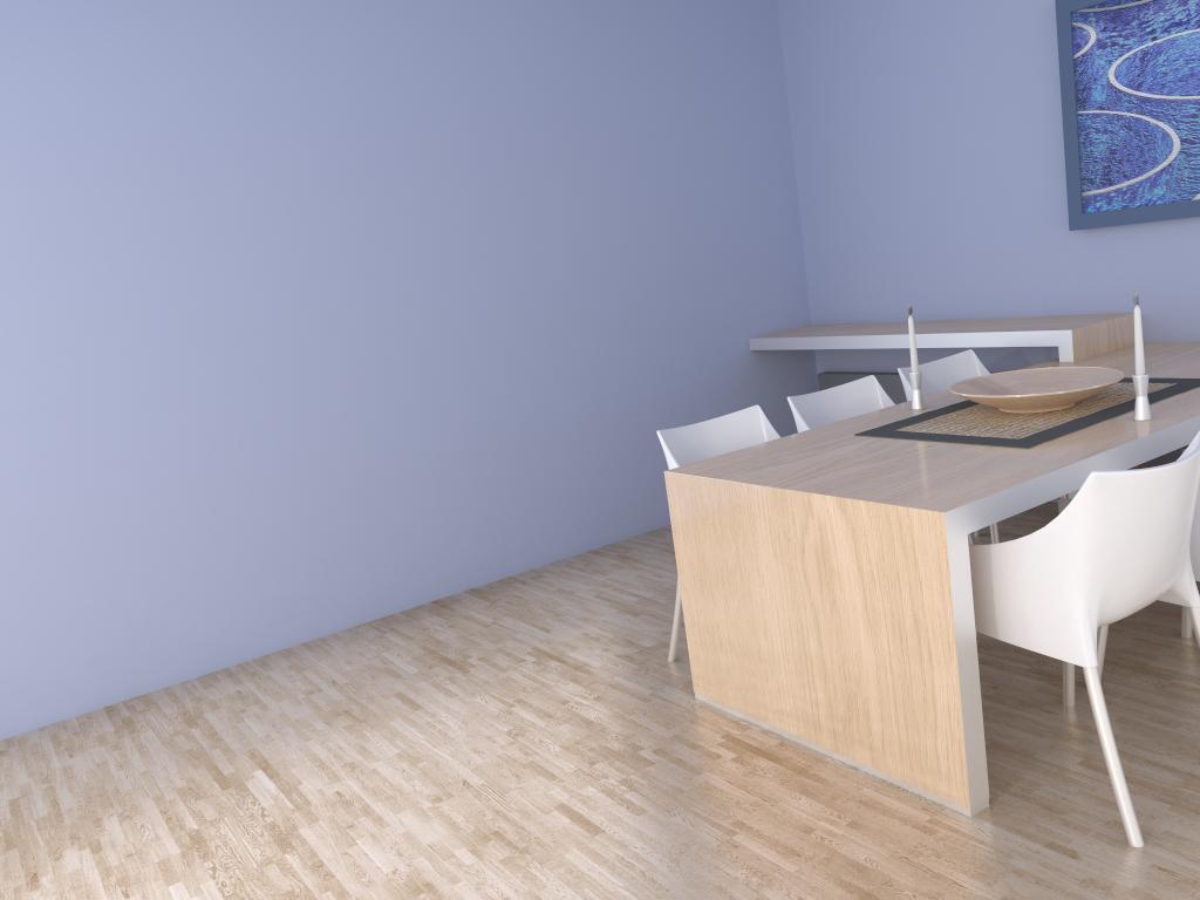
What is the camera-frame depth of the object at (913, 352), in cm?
343.5
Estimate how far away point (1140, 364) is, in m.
2.78
